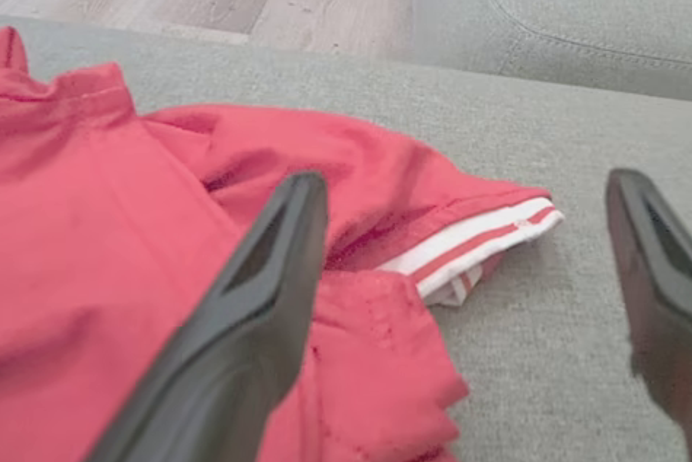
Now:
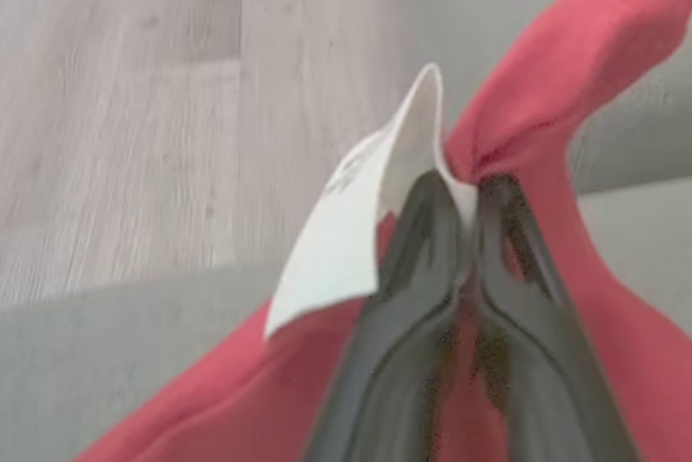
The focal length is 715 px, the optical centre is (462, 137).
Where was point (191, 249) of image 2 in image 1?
hidden
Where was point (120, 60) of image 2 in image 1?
[142, 10]
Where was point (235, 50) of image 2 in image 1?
[247, 28]
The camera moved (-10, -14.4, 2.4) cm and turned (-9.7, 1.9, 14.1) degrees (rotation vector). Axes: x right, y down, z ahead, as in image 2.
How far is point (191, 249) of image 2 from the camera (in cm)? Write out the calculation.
In image 1: hidden, so can't triangulate
Depth by eye ~ 80.4 cm
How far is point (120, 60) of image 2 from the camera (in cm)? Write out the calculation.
In image 1: (142, 10)
Lens distortion: small
Without the rotation = (142, 10) rotated by (9.7, -1.9, -14.1) degrees = (63, -31)
Disparity in y = -31 - 60 = -91 px
Pixels from centre = -31 - 137 = -168 px
Depth = (focal length * move down - pixels from centre * move ahead) / disparity = (715 * (-14.4) - (-168) * 2.4) / (-91) = (-10296 - (-403.2)) / (-91) = -9892.8 / (-91) = 108.7 cm
